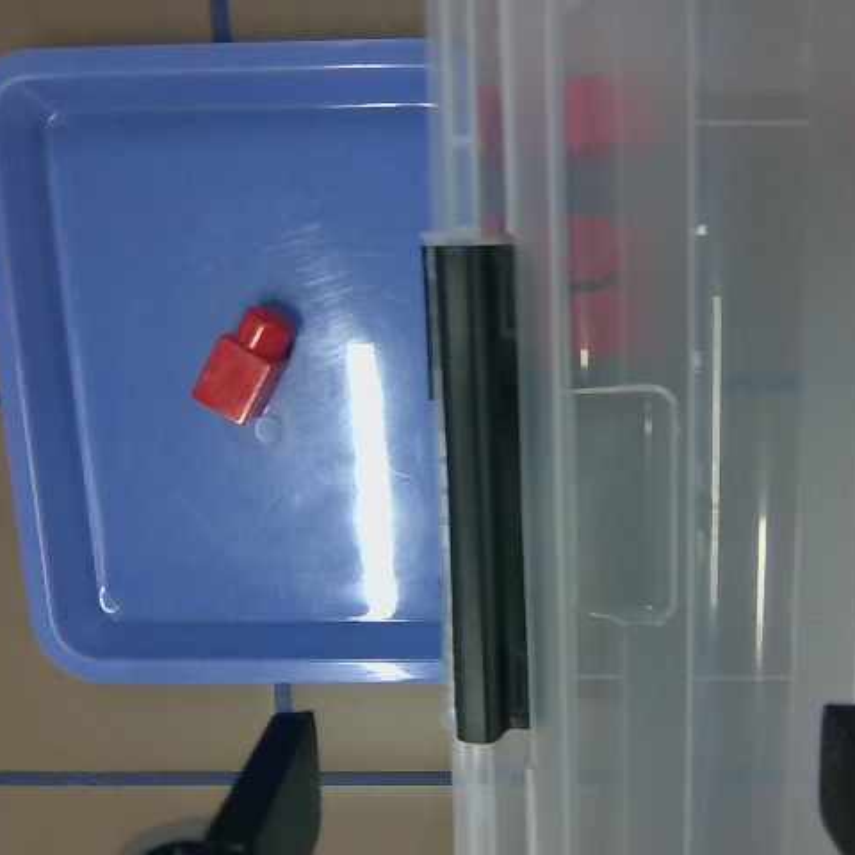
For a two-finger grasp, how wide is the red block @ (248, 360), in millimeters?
35 millimeters.
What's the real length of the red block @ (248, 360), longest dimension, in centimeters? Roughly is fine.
6 centimeters.
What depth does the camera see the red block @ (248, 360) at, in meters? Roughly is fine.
0.42 meters.
